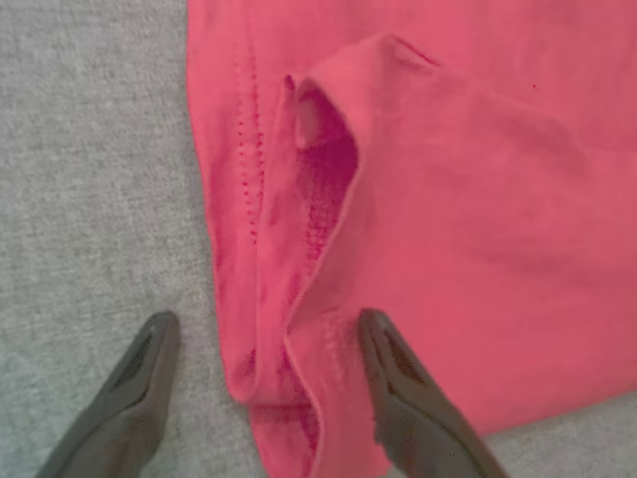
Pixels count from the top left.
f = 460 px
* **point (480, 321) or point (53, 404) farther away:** point (480, 321)
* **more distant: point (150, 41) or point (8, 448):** point (150, 41)
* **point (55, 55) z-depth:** 0.104m
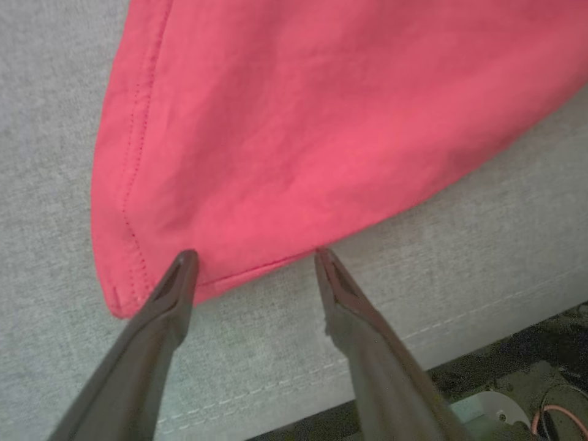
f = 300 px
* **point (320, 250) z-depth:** 0.105m
